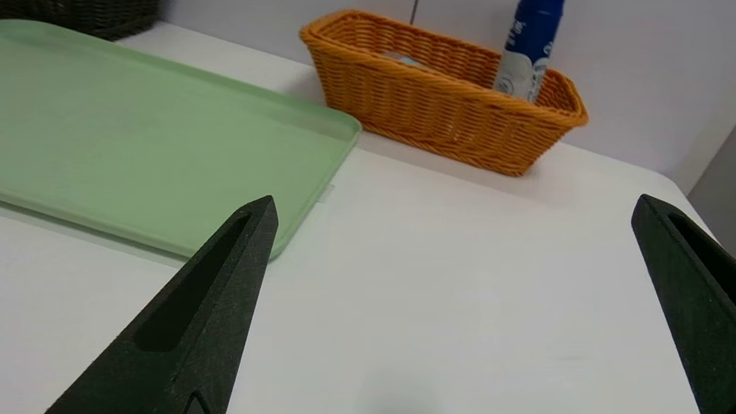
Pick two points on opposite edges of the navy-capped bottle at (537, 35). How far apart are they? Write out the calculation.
True size ≈ 4.4 cm
Edges: (511, 27), (553, 41)
Size in pixels = sqrt((553 - 511)^2 + (41 - 27)^2) = 44 px
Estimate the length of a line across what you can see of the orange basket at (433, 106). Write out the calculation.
True size ≈ 25.1 cm
Edges: (310, 52), (564, 134)
Size in pixels = sqrt((564 - 310)^2 + (134 - 52)^2) = 267 px
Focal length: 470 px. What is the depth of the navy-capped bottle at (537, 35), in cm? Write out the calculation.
Distance = focal length * true size / size in pixels = 470 * 4.4 / 44 = 47.0 cm
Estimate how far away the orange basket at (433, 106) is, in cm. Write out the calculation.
Distance = focal length * true size / size in pixels = 470 * 25.1 / 267 = 44.2 cm
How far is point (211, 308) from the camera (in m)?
0.080
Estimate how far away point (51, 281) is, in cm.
24.1
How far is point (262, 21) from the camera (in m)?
0.610
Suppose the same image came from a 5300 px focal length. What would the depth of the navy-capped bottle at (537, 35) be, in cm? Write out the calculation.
Distance = focal length * true size / size in pixels = 5300 * 4.4 / 44 = 530.0 cm
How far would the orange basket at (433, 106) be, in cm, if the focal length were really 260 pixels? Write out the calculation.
Distance = focal length * true size / size in pixels = 260 * 25.1 / 267 = 24.4 cm
